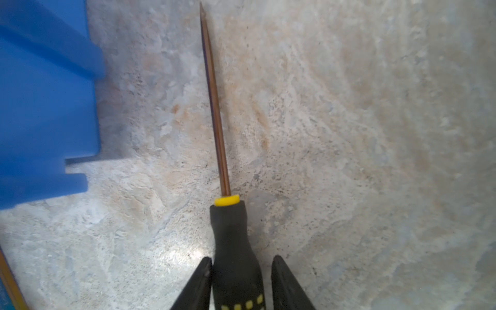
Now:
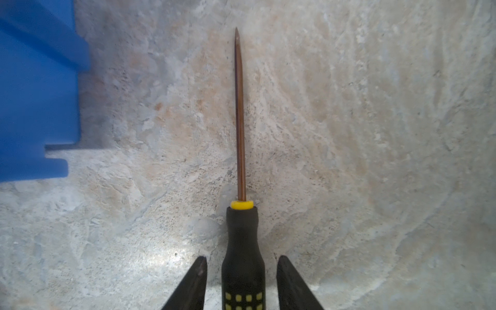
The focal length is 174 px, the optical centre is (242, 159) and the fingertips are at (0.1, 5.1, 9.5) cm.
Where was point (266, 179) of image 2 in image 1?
[300, 182]
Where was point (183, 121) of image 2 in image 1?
[202, 123]
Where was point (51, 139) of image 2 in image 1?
[72, 152]
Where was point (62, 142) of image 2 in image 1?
[82, 155]
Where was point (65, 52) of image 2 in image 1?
[78, 60]
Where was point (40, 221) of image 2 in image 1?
[70, 234]
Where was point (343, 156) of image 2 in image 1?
[398, 150]
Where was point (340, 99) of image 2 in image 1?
[390, 78]
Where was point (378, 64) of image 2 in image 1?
[442, 28]
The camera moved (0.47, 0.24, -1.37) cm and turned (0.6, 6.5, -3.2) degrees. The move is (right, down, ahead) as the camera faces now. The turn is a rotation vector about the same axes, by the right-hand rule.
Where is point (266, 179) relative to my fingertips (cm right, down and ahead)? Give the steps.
Match in image 1: (300, 182)
Lens distortion: small
Corrected for the turn = (300, 182) rotated by (-0.6, -6.5, 3.2) degrees = (277, 186)
Shift in x = 277 - 266 = 11 px
Pixels from centre = 277 - 242 = 35 px
Depth = (focal length * move right - pixels from centre * move ahead) / shift = (174 * 0.47 - 35 * (-1.37)) / 11 = (81.78 - (-47.95)) / 11 = 129.73 / 11 = 11.8 cm
Right of the camera = (x - centre x) * depth / focal length = (266 - 242) * 11.8 / 174 = 1.6 cm
Down from the camera = (y - centre y) * depth / focal length = (179 - 159) * 11.8 / 174 = 1.4 cm
From the fingertips = (right, down, depth) - fingertips = (1.6, 1.4, 11.8) - (0.1, 5.1, 9.5) = (1.5, -3.7, 2.3) cm
Would the fingertips close on that exact spot? no
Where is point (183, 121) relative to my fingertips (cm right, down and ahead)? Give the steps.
Match in image 1: (202, 123)
Lens distortion: small
Corrected for the turn = (202, 123) rotated by (-0.6, -6.5, 3.2) degrees = (183, 121)
Shift in x = 183 - 183 = 0 px, too small to triangulate
Depth: about 11.1 cm
Right of the camera = (x - centre x) * depth / focal length = (183 - 242) * 11.1 / 174 = -3.8 cm
Down from the camera = (y - centre y) * depth / focal length = (121 - 159) * 11.1 / 174 = -2.4 cm
From the fingertips = (right, down, depth) - fingertips = (-3.8, -2.4, 11.1) - (0.1, 5.1, 9.5) = (-3.9, -7.5, 1.6) cm
Would the fingertips close on that exact spot? no
